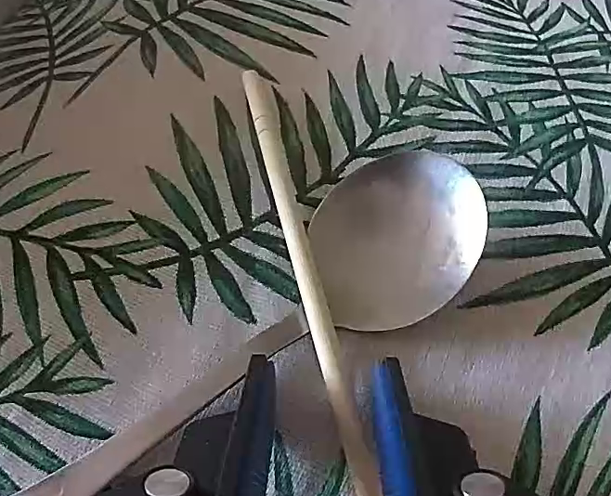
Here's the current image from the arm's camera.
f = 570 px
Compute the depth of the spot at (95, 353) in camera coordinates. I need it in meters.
approximately 0.136 m

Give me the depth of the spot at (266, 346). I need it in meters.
approximately 0.137 m

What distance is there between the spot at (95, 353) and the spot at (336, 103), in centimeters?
approximately 10.6 cm

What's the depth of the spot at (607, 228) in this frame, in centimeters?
approximately 15.4 cm

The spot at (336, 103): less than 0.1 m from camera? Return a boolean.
false

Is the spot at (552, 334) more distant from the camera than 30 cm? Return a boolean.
false

